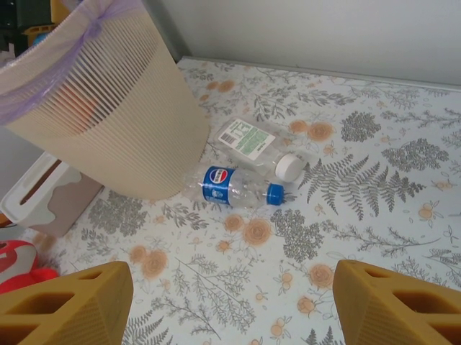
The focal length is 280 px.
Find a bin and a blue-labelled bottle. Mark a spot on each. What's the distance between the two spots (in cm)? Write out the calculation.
Bin: at (109, 122), depth ~ 36.8 cm
Blue-labelled bottle: at (234, 188), depth ~ 40.3 cm
Offset across the image ~ 18.6 cm
Depth offset = 40.3 - 36.8 = 3.5 cm
Distance = sqrt(offset across the image**2 + depth offset**2) = sqrt(18.6**2 + 3.5**2) = 18.9 cm
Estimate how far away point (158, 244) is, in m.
0.464
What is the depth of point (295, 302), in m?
0.338
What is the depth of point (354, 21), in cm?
47.5
